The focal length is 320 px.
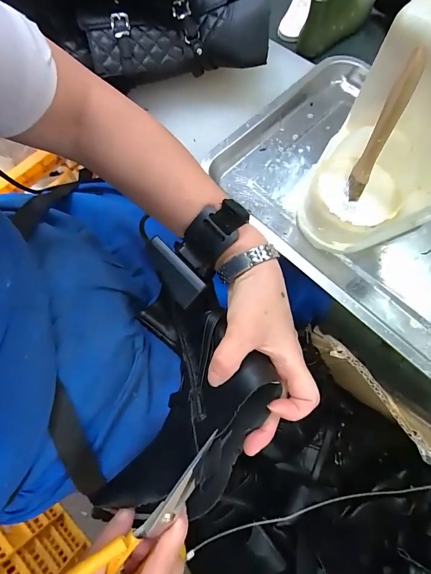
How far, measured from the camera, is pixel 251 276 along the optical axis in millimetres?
250

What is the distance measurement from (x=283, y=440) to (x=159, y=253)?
0.369 m

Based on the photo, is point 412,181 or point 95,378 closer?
point 95,378

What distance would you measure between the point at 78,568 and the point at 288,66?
1.865 feet

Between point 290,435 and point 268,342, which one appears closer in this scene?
point 268,342

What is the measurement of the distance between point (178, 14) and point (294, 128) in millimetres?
188

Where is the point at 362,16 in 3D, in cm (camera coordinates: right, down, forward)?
(24.2, -44.6, 52.4)

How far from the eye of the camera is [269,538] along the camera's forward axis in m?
0.527

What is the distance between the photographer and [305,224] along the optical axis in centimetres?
34.9

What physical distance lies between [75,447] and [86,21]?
43.4 centimetres

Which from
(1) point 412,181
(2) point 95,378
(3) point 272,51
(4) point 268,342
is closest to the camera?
(4) point 268,342

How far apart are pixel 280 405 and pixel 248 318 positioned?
0.070 m

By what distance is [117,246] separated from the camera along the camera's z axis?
16.14 inches

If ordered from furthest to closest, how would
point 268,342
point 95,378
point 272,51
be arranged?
point 272,51
point 95,378
point 268,342

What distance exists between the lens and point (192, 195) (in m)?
0.258

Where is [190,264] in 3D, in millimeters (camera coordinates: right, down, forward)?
(-22, -20, 280)

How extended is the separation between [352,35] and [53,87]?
0.546m

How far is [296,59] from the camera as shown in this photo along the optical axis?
0.446 metres

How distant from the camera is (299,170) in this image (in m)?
0.387

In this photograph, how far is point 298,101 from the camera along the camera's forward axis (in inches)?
16.23

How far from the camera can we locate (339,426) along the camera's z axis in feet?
1.752

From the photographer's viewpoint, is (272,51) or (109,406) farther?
(272,51)

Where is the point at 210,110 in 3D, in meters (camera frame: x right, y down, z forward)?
(-0.007, -0.247, 0.445)
